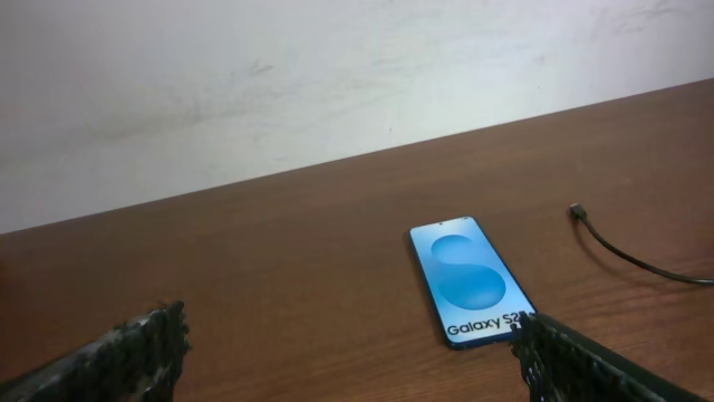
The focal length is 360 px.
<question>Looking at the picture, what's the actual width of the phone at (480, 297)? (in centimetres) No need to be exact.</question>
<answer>Just about 7 centimetres.</answer>
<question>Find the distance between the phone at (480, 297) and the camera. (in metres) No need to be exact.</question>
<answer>Estimated at 0.31 metres.</answer>
